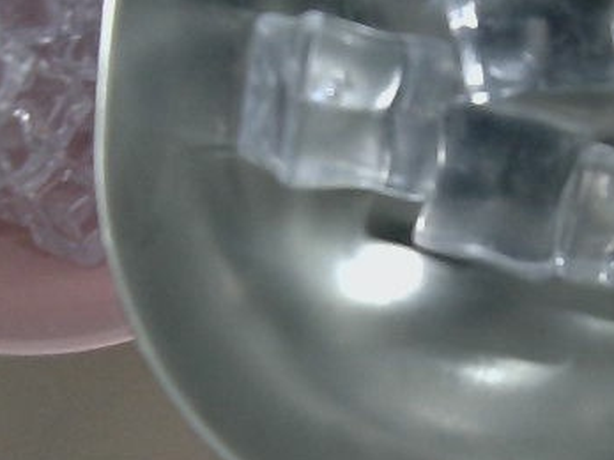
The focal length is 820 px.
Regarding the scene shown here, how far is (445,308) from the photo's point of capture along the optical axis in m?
0.123

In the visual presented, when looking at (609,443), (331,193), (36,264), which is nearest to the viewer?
(609,443)

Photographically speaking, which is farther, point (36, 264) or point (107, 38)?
point (36, 264)

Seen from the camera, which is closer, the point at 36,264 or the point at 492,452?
the point at 492,452

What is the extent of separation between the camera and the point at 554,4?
12.5 cm

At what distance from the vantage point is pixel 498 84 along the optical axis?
127 millimetres

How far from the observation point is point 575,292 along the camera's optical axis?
120mm

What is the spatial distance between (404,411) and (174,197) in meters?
0.046

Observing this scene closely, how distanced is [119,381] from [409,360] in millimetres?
207

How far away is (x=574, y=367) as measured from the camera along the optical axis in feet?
0.381

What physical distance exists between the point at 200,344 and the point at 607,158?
6.6 centimetres

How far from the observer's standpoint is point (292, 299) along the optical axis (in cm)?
12.4

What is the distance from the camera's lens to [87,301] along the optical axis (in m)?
0.229

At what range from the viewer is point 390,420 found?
0.379 feet

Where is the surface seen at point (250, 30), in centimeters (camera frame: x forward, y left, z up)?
(13.2, 0.8, 3.1)

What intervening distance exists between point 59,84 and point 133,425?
0.419ft

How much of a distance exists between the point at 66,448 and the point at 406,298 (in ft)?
0.748

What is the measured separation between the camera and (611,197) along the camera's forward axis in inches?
4.73

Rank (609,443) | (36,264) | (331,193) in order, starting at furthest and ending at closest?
(36,264)
(331,193)
(609,443)

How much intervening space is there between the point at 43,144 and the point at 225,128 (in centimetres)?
13.6

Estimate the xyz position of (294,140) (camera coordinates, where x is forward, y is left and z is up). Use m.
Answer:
(0.128, 0.002, 0.014)

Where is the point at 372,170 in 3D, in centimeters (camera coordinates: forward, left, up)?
(12.8, -1.0, 0.9)

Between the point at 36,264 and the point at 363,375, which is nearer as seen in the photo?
the point at 363,375
